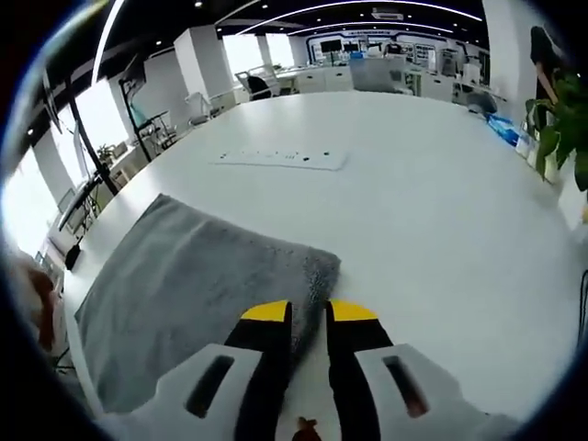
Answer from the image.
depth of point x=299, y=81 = 2.20 m.
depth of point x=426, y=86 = 1.49 m.
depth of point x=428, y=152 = 0.26 m.
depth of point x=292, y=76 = 2.25 m.
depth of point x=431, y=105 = 0.47 m.
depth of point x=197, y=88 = 3.06 m.
